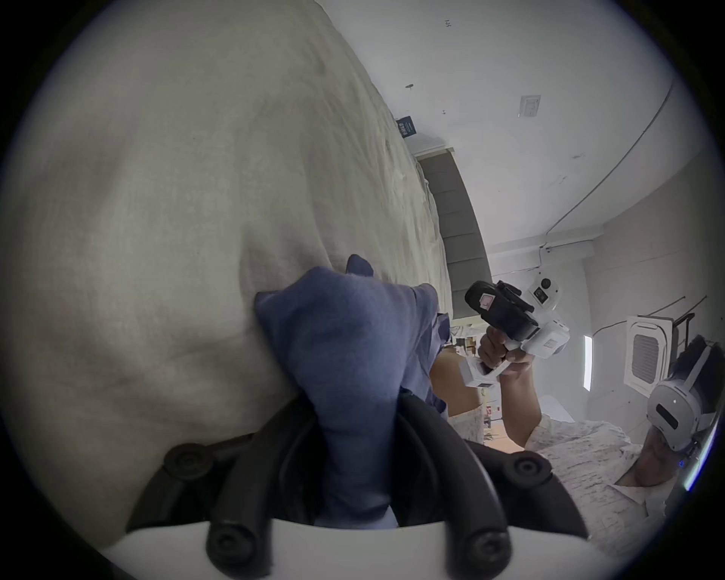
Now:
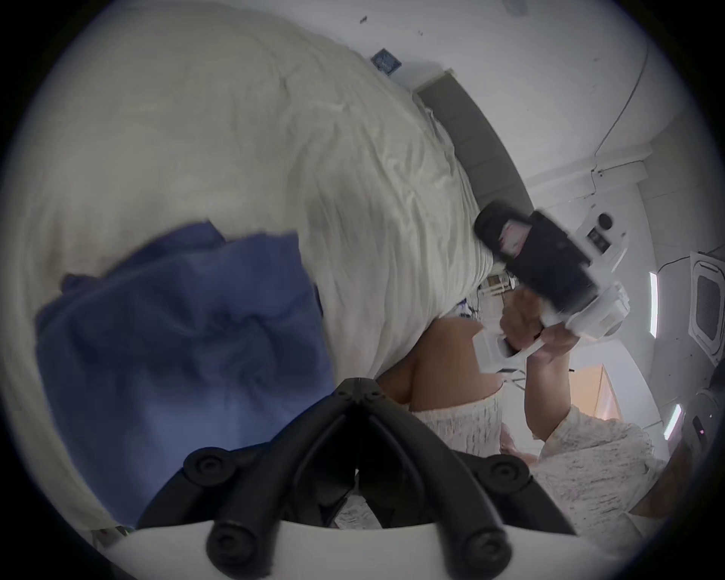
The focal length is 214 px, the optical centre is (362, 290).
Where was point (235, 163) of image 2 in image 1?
[389, 210]
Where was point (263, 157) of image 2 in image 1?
[394, 212]
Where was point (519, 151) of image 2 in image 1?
[480, 224]
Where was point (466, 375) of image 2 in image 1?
[460, 391]
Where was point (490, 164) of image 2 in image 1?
[464, 238]
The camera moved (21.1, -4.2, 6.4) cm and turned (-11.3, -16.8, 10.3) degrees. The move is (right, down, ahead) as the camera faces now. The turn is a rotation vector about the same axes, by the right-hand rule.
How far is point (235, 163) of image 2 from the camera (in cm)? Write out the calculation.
Same point in image 1: (389, 210)
Lens distortion: too large to triangulate
Depth by eye ≈ 16.3 cm
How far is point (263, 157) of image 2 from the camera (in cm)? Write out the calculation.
Same point in image 1: (394, 212)
Lens distortion: too large to triangulate
Depth by eye ≈ 18.7 cm
